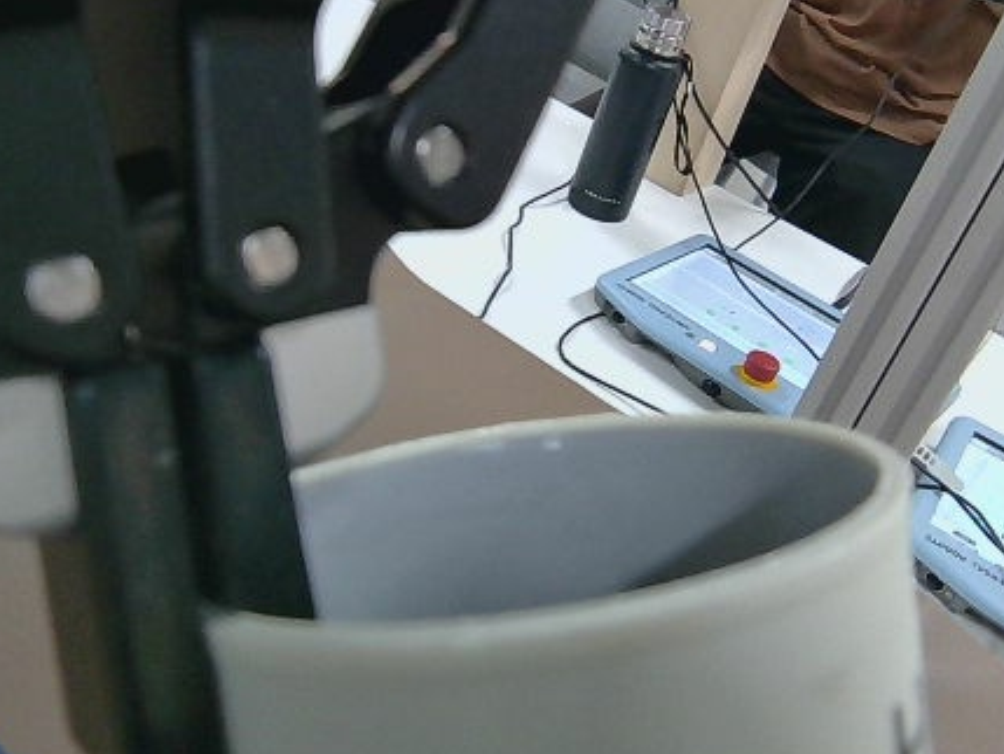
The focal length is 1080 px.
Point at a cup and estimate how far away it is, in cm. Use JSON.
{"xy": [611, 635], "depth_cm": 8.7}
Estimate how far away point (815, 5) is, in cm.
155.1
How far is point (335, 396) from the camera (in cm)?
10.6
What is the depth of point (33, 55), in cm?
8.5
